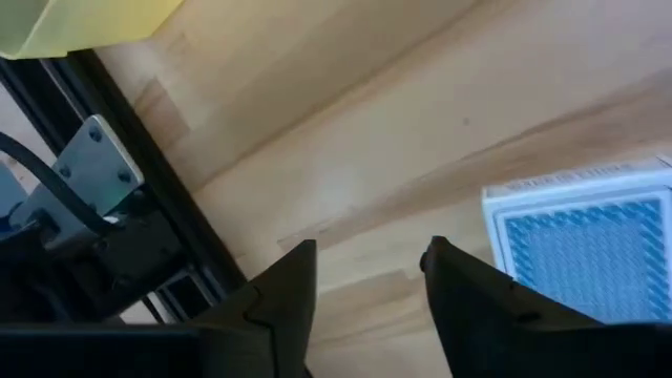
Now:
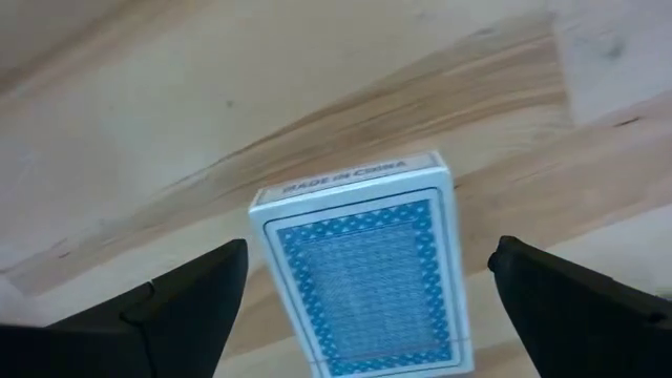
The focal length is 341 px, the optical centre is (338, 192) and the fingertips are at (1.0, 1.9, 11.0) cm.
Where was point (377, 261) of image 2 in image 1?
[598, 251]
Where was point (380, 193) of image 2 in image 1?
[607, 192]
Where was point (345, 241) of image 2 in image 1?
[567, 230]
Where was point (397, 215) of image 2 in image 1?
[624, 211]
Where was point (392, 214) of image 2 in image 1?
[619, 210]
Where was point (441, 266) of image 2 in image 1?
[670, 261]
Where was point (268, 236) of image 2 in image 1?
[496, 223]
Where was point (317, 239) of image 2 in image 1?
[541, 228]
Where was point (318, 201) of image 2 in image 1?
[545, 196]
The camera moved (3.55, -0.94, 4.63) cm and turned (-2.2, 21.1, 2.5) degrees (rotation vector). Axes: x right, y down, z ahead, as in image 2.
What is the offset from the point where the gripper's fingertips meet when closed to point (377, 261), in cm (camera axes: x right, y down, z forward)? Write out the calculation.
Same point in image 1: (598, 251)
Lens distortion: small
With the camera's turn undone = (598, 251) rotated by (2.2, -21.1, -2.5) degrees = (438, 222)
Disparity in x = 438 − 377 = 61 px
Pixels from centre = 438 − 338 = 100 px
Depth = (focal length × move right − pixels from centre × move ahead) / disparity = (341 × 3.55 − 100 × 4.63) / 61 = (1210.55 − 463) / 61 = 747.55 / 61 = 12.3 cm
Right of the camera = (x − centre x) × depth / focal length = (377 − 338) × 12.3 / 341 = 1.4 cm
Down from the camera = (y − centre y) × depth / focal length = (261 − 192) × 12.3 / 341 = 2.5 cm
Offset = (right, down, depth) − fingertips = (1.4, 2.5, 12.3) − (1.0, 1.9, 11.0) = (0.4, 0.6, 1.3) cm
Between the fingers? maybe
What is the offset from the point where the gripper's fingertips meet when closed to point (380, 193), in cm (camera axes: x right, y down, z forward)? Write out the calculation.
Same point in image 1: (607, 192)
Lens distortion: small
With the camera's turn undone = (607, 192) rotated by (2.2, -21.1, -2.5) degrees = (443, 173)
Disparity in x = 443 − 380 = 63 px
Pixels from centre = 443 − 338 = 105 px
Depth = (focal length × move right − pixels from centre × move ahead) / disparity = (341 × 3.55 − 105 × 4.63) / 63 = (1210.55 − 486.15) / 63 = 724.4 / 63 = 11.5 cm
Right of the camera = (x − centre x) × depth / focal length = (380 − 338) × 11.5 / 341 = 1.4 cm
Down from the camera = (y − centre y) × depth / focal length = (193 − 192) × 11.5 / 341 = 0.0 cm
Offset = (right, down, depth) − fingertips = (1.4, 0.0, 11.5) − (1.0, 1.9, 11.0) = (0.4, -1.9, 0.5) cm
Between the fingers? maybe
